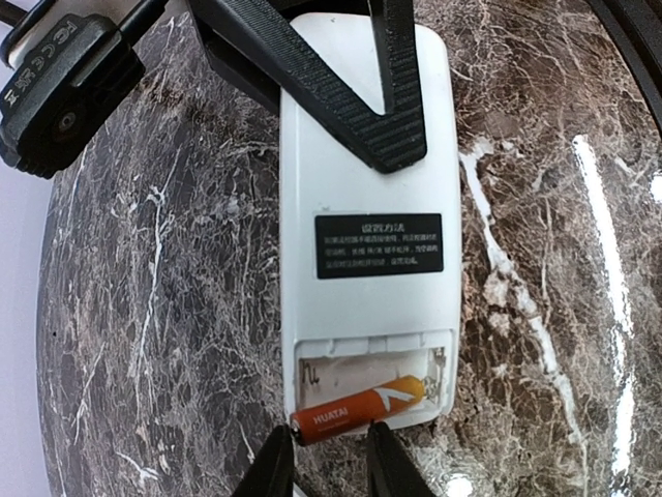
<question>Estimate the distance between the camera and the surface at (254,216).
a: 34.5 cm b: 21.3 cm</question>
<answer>b</answer>
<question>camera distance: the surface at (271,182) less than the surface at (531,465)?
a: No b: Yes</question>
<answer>a</answer>
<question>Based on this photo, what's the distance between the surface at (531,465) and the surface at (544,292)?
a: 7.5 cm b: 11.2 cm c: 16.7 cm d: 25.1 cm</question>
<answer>a</answer>
